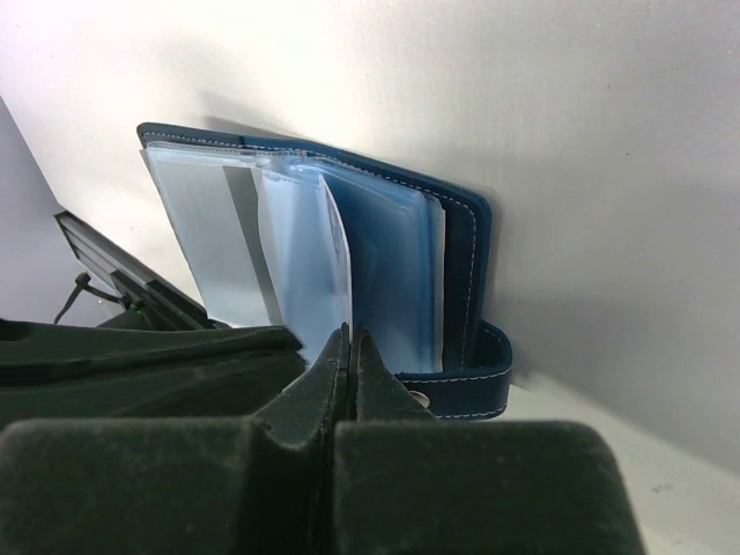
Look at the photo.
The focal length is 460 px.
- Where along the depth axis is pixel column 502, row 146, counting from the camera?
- 10.8 cm
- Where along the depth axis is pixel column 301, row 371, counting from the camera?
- 15.5 cm
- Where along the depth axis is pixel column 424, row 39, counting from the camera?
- 10.9 cm
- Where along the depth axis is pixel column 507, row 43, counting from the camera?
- 9.6 cm
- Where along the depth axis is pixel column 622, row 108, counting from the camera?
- 8.7 cm
